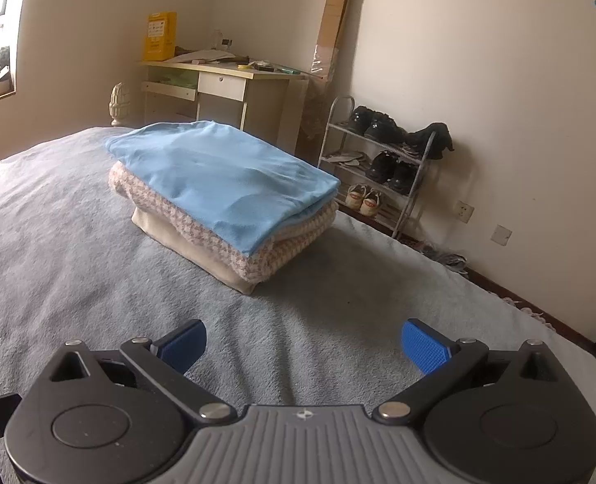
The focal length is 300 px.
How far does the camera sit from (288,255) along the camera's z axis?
0.400m

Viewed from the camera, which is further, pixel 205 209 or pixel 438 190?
pixel 438 190

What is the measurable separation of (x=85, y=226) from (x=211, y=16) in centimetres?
170.4

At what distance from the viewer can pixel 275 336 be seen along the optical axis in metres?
0.340

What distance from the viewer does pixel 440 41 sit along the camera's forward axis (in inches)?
39.84

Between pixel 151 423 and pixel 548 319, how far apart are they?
1.803 m

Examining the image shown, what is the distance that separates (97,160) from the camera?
0.623m

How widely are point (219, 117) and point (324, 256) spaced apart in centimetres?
106.1

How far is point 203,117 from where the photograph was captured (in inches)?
51.10

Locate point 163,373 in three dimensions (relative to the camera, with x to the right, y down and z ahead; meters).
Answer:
(-0.037, 0.036, 0.073)

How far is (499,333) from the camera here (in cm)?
41.5

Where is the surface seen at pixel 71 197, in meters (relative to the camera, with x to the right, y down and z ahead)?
(-0.452, -0.093, 0.490)

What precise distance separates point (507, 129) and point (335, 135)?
80.2 centimetres

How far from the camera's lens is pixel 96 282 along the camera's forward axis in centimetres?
34.4

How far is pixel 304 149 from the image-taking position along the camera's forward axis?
146.2cm

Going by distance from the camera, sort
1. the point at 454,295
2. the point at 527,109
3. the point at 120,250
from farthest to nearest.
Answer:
the point at 527,109
the point at 454,295
the point at 120,250

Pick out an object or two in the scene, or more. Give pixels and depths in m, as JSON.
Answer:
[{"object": "blue garment", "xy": [226, 177], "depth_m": 0.360}, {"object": "metal shoe rack", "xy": [419, 171], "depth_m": 1.110}, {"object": "desk", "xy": [226, 78], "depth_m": 1.114}]

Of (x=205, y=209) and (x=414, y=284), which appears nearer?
(x=205, y=209)
